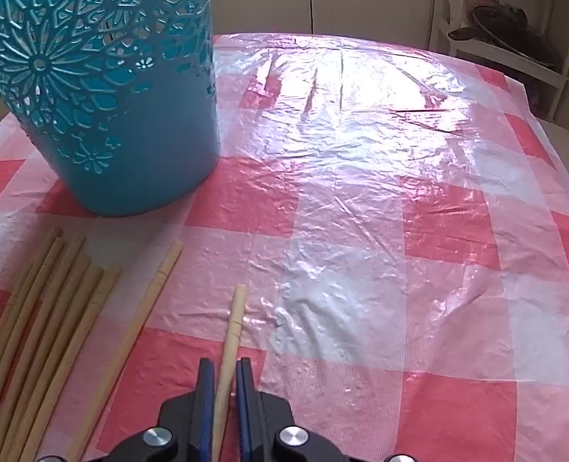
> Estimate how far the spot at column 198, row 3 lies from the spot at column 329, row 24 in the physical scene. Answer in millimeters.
1023 millimeters
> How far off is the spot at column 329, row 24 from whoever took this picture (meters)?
0.957 meters
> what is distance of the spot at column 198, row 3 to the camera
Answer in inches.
4.8 inches
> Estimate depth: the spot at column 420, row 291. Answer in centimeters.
14.5 centimeters
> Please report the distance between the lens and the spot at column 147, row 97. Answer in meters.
0.130 meters
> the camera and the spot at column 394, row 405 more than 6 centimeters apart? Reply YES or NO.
YES
